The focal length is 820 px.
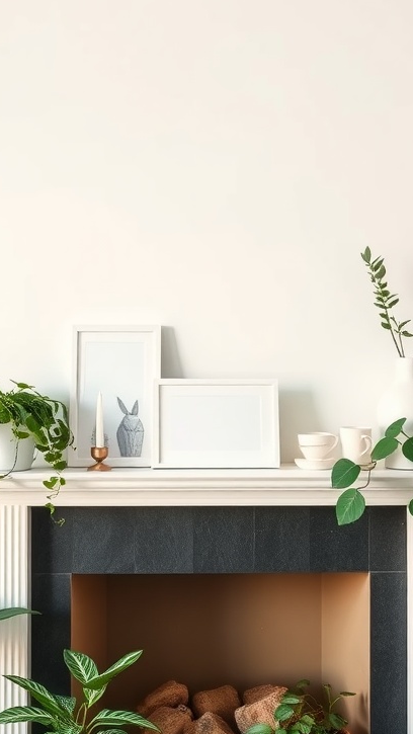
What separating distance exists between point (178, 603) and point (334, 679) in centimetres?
55

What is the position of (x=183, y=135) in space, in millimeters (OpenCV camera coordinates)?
(-69, -696, 2482)

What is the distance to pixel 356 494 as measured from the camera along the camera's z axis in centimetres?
212

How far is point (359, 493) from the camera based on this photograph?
2.13 metres

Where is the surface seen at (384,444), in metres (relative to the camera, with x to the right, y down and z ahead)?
(0.46, 0.20, 2.14)

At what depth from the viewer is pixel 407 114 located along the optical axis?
2.51 metres

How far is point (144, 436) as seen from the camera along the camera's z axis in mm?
2401

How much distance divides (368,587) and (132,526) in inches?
27.0

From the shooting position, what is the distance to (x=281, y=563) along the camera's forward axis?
2290 millimetres

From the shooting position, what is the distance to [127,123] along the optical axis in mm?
2479

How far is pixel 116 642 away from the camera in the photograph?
2675mm

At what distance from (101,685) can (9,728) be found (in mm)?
357

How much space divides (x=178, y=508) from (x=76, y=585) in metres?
0.38

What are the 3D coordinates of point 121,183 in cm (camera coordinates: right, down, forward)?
(-25, -55, 247)

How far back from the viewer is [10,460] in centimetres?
221

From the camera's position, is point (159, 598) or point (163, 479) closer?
point (163, 479)

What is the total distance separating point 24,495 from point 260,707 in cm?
98

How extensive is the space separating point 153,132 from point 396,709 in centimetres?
181

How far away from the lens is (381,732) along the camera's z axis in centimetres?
229
